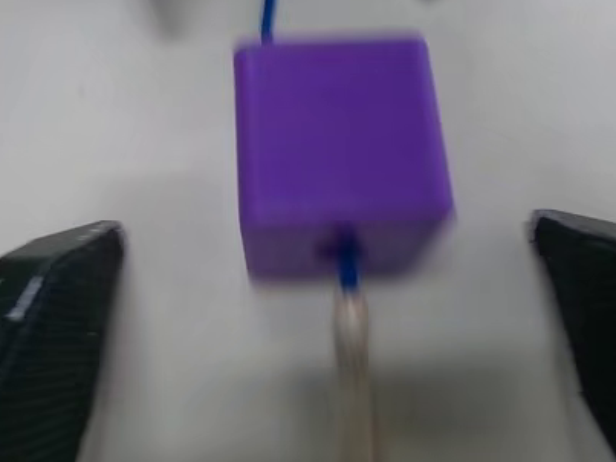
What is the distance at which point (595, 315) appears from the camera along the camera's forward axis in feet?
0.286

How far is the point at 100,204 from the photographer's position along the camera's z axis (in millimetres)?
108

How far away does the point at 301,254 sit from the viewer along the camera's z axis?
9.0 centimetres

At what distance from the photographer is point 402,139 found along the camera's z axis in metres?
0.084

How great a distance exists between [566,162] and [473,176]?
1.8 cm

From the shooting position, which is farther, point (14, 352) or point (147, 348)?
point (147, 348)

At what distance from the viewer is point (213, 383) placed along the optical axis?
0.099 m

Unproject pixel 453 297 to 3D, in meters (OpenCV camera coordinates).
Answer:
(0.025, 0.011, 0.104)

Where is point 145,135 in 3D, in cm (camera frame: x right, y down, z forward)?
(-3.2, -1.9, 11.4)

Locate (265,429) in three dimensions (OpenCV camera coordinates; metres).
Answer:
(-0.007, 0.031, 0.097)

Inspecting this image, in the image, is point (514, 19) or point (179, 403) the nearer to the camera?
point (179, 403)

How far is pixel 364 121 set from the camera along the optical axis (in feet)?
0.280

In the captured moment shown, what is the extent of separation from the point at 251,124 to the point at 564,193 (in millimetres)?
62

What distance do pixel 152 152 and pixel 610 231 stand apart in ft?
0.258

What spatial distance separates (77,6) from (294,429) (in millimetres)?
97

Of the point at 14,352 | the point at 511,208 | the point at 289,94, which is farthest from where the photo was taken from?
the point at 511,208

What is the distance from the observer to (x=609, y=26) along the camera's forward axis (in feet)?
0.422

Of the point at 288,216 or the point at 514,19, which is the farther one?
the point at 514,19

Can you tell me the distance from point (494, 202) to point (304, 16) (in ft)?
0.178

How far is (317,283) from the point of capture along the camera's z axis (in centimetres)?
10.2

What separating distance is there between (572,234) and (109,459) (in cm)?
7.9

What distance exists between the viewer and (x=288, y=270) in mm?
95

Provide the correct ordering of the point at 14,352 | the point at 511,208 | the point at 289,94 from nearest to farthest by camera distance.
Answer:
1. the point at 14,352
2. the point at 289,94
3. the point at 511,208
